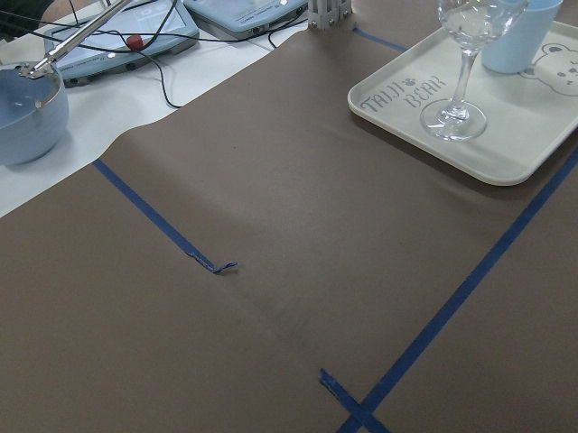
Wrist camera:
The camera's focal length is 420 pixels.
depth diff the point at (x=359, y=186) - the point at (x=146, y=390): 105 millimeters.
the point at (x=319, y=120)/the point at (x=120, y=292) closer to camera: The point at (x=120, y=292).
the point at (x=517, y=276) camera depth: 343 millimeters.
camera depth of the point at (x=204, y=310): 355 millimeters.
